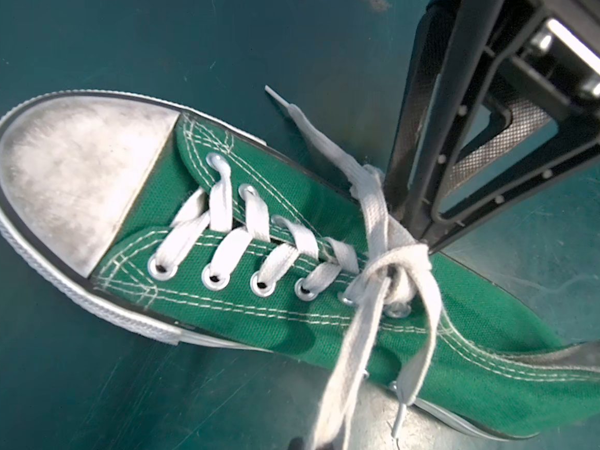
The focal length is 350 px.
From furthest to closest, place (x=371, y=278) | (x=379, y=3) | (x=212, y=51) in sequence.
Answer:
(x=379, y=3) → (x=212, y=51) → (x=371, y=278)

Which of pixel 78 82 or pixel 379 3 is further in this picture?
pixel 379 3

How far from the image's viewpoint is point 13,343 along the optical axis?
0.139m

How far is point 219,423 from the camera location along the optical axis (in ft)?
0.486

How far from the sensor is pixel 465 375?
0.130 metres

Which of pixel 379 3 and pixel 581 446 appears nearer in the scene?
pixel 581 446

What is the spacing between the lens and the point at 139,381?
14.5 centimetres

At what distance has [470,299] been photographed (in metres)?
0.155

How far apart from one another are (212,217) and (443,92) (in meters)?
0.091

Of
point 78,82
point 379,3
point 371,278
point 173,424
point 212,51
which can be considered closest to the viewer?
point 371,278

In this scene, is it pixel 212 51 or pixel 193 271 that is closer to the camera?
pixel 193 271

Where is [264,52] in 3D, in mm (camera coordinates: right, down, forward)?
(-20, -91, 203)

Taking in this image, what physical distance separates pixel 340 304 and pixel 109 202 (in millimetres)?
90

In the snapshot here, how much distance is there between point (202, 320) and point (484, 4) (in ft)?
0.427

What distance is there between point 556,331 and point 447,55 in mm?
177

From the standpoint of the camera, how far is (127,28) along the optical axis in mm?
186

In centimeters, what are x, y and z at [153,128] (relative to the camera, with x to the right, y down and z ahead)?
(-5.6, -3.4, 13.6)

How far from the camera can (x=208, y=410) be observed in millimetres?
148

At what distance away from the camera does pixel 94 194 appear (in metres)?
0.122

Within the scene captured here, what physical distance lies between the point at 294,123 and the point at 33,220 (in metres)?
0.126

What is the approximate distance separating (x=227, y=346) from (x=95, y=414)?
57 mm

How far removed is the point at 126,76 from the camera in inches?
7.05

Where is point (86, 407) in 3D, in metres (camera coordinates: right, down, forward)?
(-0.086, 0.069, 0.139)
